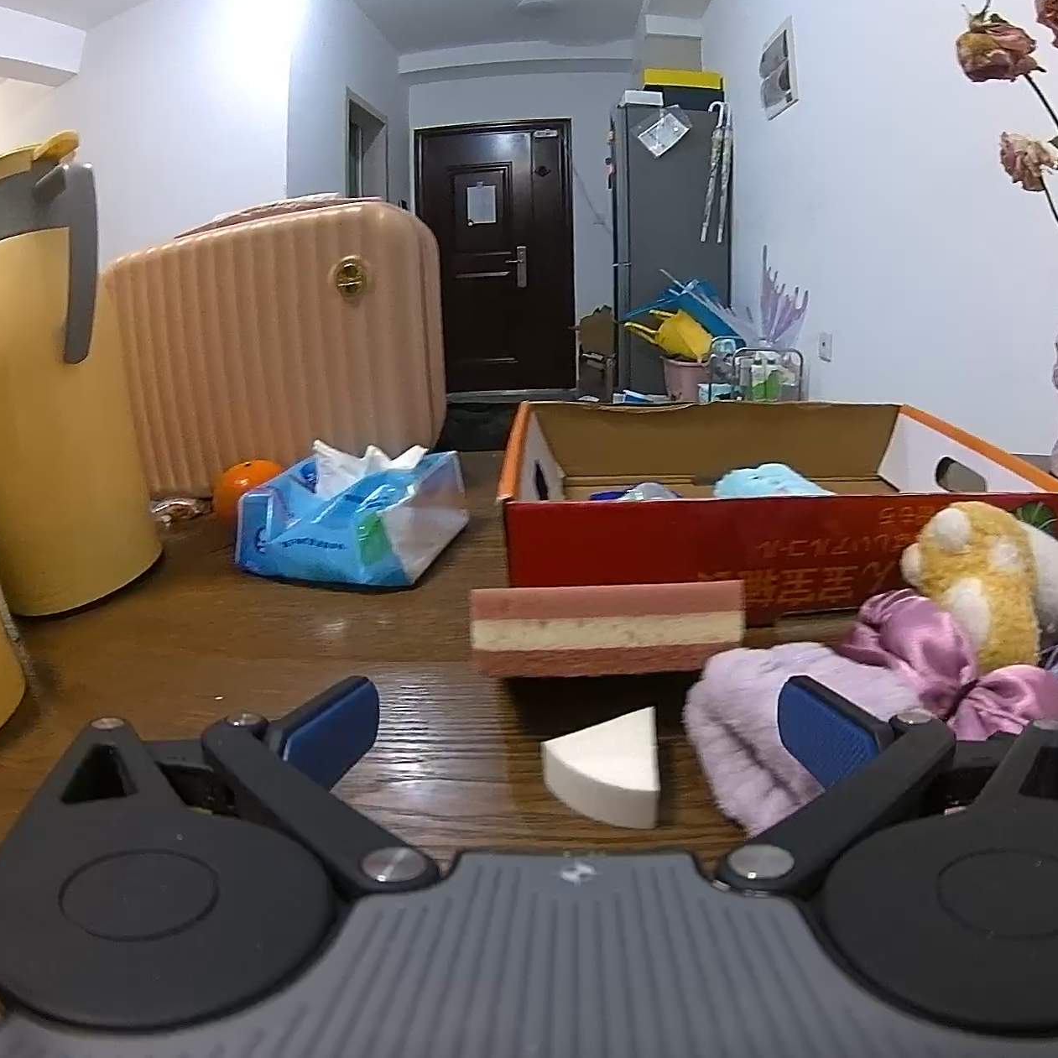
Would `dist(the pink-and-cream layered sponge @ (x=609, y=631)) > dist(the blue tissue pack @ (x=349, y=522))` evaluate to true, with dist measured from the camera?
no
If the pink suitcase @ (x=282, y=346) were shoved to the right across the picture, would it head toward the middle or the edge?
the middle
If a grayscale depth render shows close things white and distant things black, which would be blacker, the pink-and-cream layered sponge @ (x=609, y=631) or the blue tissue pack @ (x=349, y=522)?
the blue tissue pack
If a robot sorting these two by position mixed up its rule and ordered them right-to-left instead of left-to-right, which comes first, the pink-and-cream layered sponge @ (x=609, y=631) or the blue tissue pack @ (x=349, y=522)?
the pink-and-cream layered sponge
